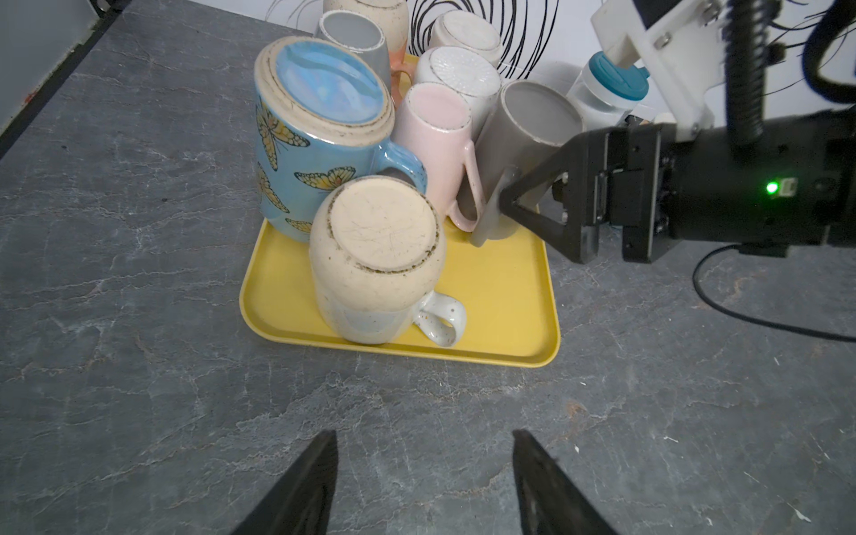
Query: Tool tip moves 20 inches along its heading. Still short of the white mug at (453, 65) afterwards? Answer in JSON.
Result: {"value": false}
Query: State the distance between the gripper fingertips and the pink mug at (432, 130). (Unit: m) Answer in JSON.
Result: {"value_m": 0.190}
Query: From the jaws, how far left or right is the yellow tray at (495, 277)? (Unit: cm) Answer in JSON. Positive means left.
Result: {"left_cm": -7.3}
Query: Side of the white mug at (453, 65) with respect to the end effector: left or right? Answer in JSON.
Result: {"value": "right"}
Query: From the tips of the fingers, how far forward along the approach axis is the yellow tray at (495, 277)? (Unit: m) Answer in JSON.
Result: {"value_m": 0.201}
